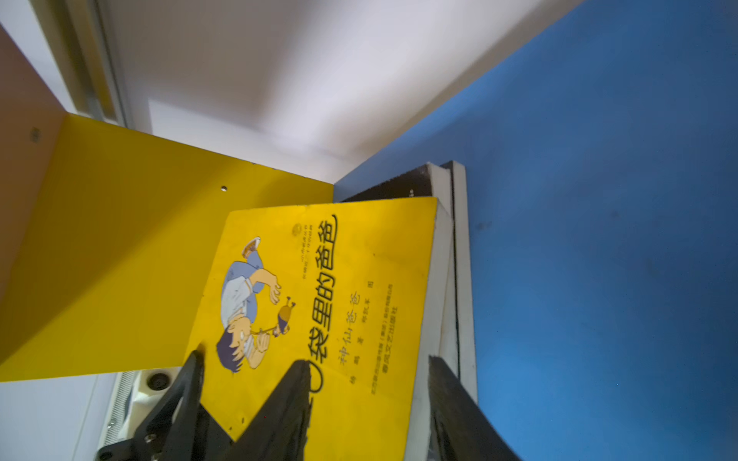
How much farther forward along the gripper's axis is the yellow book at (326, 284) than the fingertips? 5.3 cm
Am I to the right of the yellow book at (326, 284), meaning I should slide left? yes
